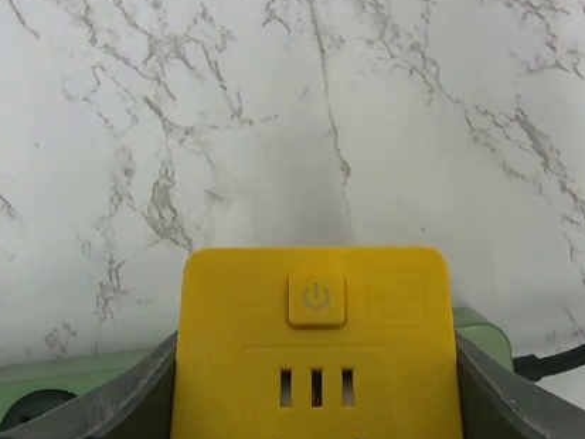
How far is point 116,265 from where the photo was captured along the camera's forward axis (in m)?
0.220

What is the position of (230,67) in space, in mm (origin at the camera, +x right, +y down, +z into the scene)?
(-24, -60, 227)

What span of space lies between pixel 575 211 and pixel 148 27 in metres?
0.186

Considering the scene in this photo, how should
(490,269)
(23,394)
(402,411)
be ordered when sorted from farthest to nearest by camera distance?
1. (490,269)
2. (23,394)
3. (402,411)

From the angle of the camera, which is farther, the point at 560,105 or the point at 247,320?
the point at 560,105

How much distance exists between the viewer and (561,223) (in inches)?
8.39

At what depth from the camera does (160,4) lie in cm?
23.2

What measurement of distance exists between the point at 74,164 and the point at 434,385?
6.80 inches

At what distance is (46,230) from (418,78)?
6.26 inches

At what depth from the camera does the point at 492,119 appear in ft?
0.720

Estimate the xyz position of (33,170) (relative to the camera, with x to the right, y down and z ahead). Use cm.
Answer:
(-10.2, -1.9, 22.6)

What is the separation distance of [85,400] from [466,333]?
0.464 ft

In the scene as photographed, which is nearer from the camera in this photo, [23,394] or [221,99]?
[23,394]

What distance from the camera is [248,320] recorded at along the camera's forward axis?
117 mm

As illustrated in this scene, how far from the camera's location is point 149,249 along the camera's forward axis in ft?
0.722

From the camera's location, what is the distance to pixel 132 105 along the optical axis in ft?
0.747

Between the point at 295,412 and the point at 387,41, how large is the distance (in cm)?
16.5

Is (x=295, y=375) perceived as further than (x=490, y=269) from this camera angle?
No

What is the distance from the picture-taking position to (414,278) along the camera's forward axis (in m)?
0.119

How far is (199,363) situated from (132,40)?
0.529 ft

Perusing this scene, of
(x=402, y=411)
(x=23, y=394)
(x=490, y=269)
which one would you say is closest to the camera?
(x=402, y=411)

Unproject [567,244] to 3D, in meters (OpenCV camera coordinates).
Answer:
(0.109, 0.010, 0.212)

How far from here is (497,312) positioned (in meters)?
0.210
